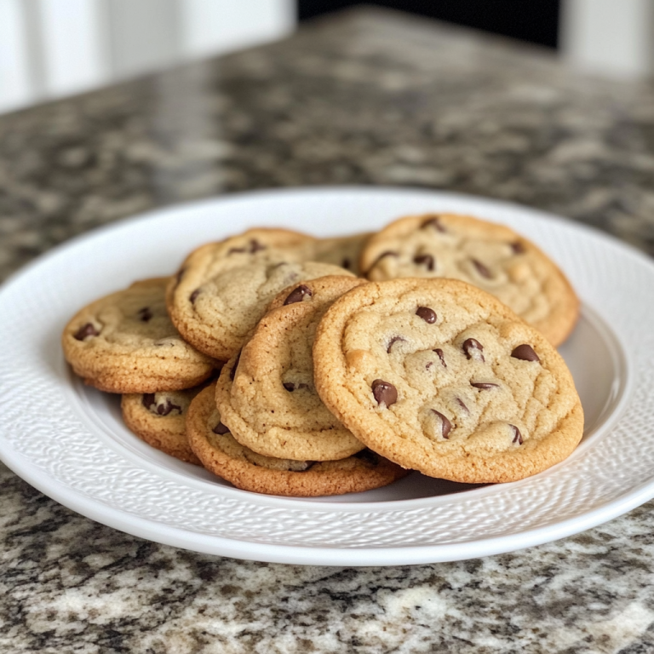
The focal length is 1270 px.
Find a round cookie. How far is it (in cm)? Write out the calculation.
Pixel: (446, 381)
Opposite edges: (318, 327), (579, 437)
Apparent span = √((579 − 318)² + (437 − 327)²) = 283 px
True span ≈ 8.6 cm
Depth = focal length × true span / apparent span = 1270 × 8.6 / 283 = 38.6 cm
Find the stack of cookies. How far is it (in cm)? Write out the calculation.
Pixel: (344, 358)
Opposite edges: (67, 358), (561, 358)
Apparent span = 561 − 67 = 494 px
True span ≈ 15.5 cm
Depth = focal length × true span / apparent span = 1270 × 15.5 / 494 = 39.8 cm
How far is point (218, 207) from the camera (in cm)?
55.0
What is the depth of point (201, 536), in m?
0.344
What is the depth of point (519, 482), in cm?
37.3
